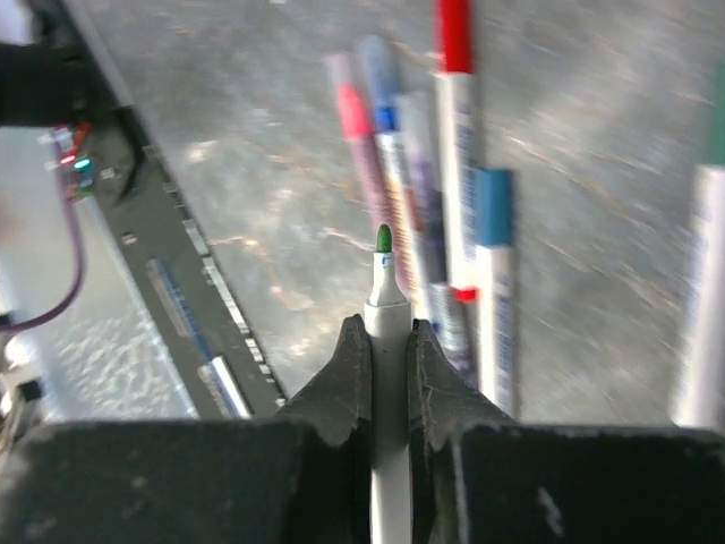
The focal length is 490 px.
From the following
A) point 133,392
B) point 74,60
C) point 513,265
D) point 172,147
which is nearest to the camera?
point 513,265

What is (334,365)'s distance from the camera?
0.105 meters

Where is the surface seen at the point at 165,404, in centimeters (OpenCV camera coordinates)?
(-17.2, 11.7, 44.5)

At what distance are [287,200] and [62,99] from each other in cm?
23.4

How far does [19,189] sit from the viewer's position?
59.6 centimetres

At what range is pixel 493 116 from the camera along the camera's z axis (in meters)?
0.190

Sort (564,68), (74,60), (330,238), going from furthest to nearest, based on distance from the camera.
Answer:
(74,60) → (330,238) → (564,68)

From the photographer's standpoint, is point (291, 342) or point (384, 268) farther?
point (291, 342)

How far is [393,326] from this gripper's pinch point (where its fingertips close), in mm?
13

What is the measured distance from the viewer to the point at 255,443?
3.4 centimetres

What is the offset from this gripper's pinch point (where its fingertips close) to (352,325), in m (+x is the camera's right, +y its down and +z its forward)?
(-0.012, -0.002, -0.013)

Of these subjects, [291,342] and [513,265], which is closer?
[513,265]

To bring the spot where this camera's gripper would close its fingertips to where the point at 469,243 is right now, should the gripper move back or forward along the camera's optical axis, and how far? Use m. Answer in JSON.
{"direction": "forward", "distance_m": 0.050}

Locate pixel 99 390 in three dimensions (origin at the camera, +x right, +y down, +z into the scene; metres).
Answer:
(-0.285, 0.129, 0.553)

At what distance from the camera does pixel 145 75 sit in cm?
36.1

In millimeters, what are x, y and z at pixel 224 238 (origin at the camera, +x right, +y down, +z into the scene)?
(-91, -22, 335)

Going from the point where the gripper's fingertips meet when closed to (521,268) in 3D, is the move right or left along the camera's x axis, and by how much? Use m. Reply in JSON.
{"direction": "right", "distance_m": 0.055}

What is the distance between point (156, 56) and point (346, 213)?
200 millimetres

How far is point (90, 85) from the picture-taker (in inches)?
15.82

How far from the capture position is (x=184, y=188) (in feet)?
1.172

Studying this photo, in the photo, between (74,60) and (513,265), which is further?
(74,60)

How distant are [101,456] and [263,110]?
0.891 ft

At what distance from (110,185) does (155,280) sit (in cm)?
8.7

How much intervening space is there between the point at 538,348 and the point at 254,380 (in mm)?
215

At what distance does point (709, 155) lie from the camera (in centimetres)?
14.4

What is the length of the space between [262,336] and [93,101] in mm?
241

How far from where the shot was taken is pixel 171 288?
1.287 ft
